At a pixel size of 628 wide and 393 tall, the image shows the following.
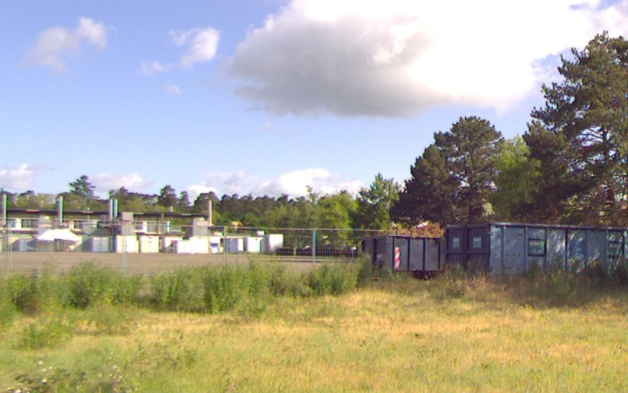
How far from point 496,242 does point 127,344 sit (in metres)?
12.3

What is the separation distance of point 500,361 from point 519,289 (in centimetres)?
907

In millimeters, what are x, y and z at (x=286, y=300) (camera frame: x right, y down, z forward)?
(-496, 2007, 15262)

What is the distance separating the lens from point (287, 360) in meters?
9.20

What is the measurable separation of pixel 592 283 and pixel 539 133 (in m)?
39.4

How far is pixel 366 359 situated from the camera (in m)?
8.68

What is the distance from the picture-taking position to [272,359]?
366 inches

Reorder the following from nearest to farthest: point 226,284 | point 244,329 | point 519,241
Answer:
point 244,329 → point 226,284 → point 519,241

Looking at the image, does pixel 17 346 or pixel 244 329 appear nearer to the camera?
pixel 17 346

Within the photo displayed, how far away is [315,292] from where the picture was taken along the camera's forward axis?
642 inches

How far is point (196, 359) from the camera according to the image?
8.47 m

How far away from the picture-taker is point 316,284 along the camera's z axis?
16.6 metres

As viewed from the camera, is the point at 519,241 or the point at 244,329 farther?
the point at 519,241

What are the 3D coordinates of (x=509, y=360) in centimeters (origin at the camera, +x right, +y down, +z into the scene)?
(228, 186, 846)

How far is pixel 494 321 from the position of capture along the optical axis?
12386 mm

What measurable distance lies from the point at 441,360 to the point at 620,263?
40.9 ft

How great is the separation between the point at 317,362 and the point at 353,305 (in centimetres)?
579

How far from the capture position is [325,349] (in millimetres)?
9645

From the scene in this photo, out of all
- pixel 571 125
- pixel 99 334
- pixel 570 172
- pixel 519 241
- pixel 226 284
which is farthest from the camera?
pixel 571 125

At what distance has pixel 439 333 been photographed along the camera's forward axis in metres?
11.5

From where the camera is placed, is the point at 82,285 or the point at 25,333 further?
the point at 82,285

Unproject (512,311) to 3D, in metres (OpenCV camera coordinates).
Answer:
(3.62, 2.04, 13.24)

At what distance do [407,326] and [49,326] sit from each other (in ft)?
17.1
